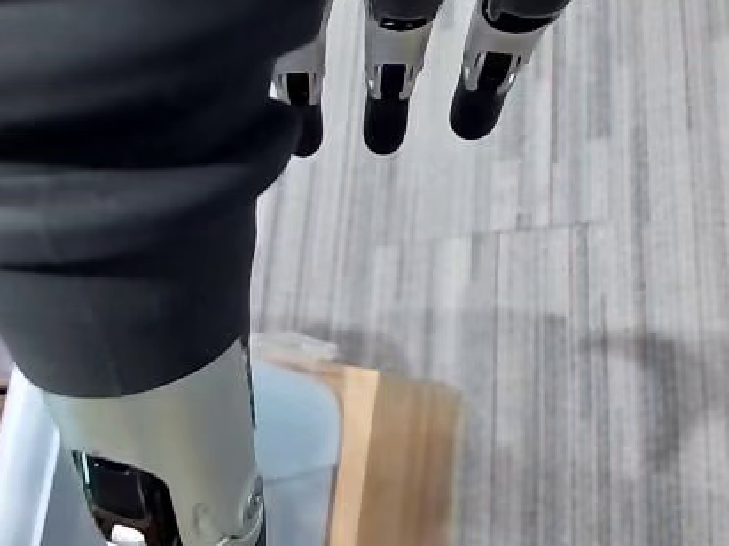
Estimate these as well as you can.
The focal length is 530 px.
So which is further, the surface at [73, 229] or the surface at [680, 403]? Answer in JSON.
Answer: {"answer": "surface at [680, 403]"}
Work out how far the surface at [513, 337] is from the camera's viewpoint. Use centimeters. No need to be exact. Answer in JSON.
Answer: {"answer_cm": 63}
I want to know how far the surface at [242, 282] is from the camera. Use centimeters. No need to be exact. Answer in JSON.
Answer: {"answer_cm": 7}
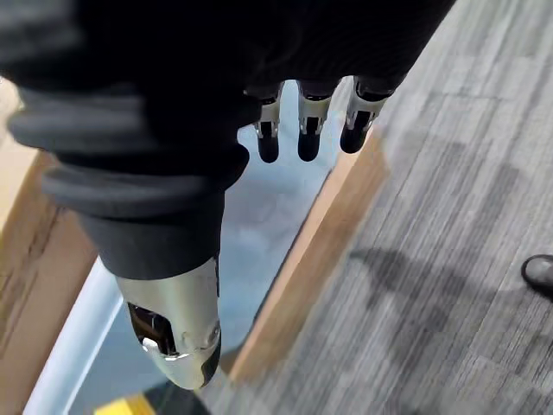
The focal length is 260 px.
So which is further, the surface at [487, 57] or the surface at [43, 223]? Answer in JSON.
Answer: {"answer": "surface at [487, 57]"}
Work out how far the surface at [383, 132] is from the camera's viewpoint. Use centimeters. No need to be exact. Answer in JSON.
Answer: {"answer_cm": 62}
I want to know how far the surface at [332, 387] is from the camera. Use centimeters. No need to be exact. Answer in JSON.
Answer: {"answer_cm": 57}
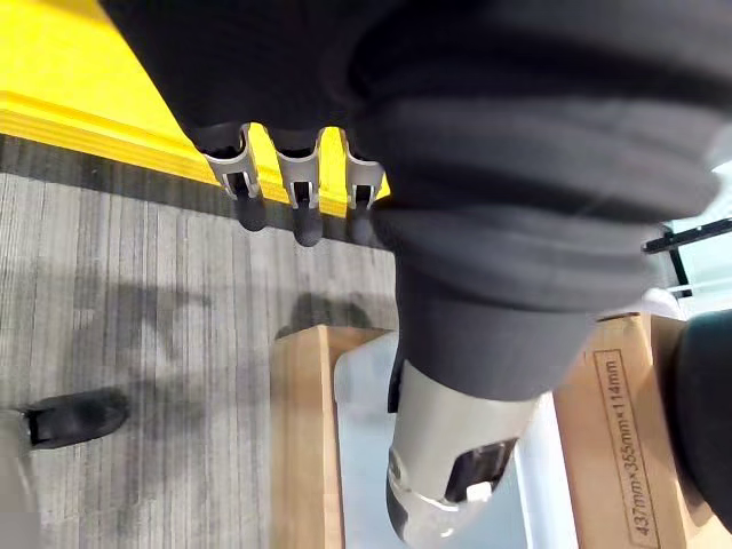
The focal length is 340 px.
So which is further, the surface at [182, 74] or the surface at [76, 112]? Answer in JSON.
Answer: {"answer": "surface at [76, 112]"}
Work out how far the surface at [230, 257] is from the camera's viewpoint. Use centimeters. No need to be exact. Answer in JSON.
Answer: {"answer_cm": 69}
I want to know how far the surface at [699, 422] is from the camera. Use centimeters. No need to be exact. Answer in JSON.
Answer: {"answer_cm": 18}
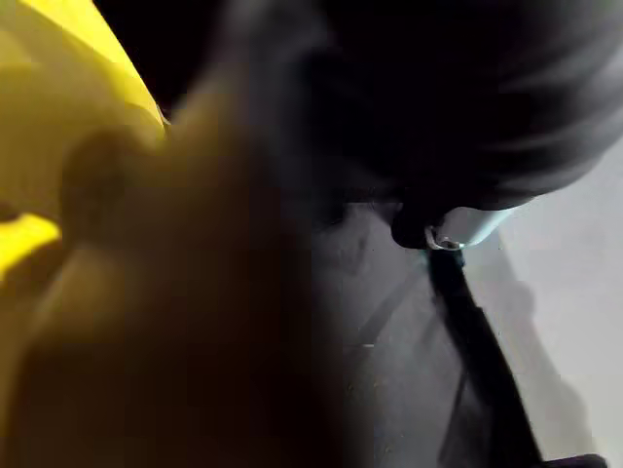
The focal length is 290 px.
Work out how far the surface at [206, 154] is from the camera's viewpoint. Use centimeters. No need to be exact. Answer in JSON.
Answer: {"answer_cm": 6}
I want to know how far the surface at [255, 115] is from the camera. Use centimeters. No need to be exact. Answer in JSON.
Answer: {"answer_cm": 7}
